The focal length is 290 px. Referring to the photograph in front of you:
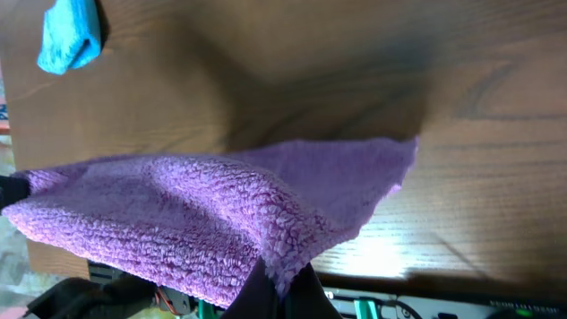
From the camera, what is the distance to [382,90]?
302 millimetres

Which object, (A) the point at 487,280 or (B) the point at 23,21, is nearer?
(A) the point at 487,280

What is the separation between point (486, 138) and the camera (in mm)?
262

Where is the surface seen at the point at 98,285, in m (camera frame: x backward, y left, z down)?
(-0.417, 0.269, 0.183)

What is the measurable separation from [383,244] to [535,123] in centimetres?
17.6

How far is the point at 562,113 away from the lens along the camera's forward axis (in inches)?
9.29

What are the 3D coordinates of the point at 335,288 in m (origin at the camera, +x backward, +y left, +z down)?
(-0.343, -0.061, 0.153)

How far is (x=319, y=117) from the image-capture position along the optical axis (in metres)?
0.339

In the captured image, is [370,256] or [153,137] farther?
[153,137]

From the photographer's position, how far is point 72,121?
0.609 m

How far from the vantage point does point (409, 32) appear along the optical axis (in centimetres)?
28.5

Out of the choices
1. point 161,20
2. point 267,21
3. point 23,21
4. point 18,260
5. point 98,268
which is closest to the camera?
point 267,21

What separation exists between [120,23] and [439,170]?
55.1 centimetres

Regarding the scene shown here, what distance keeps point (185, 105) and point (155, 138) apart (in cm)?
9.1

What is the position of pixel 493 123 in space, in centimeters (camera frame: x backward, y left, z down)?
(-25.9, -18.8, -3.2)

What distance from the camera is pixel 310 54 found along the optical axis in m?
0.337

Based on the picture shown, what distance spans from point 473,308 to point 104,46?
0.664 m

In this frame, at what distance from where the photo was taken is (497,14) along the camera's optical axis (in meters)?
0.250

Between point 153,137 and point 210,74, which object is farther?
point 153,137

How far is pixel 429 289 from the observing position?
29.7 cm

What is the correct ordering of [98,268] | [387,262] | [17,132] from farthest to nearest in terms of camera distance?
[17,132] → [98,268] → [387,262]

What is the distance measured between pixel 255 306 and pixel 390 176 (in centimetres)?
25.8

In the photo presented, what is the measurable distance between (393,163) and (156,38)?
0.409 m
